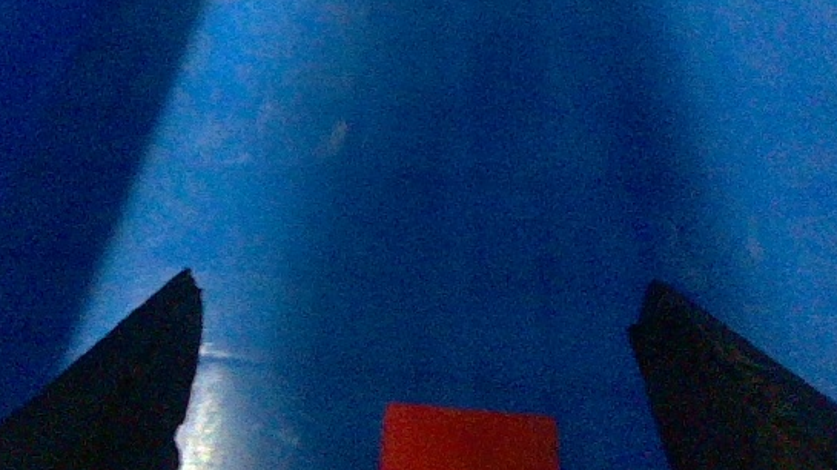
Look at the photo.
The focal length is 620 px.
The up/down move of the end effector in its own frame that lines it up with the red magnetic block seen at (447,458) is 3.5 cm down.
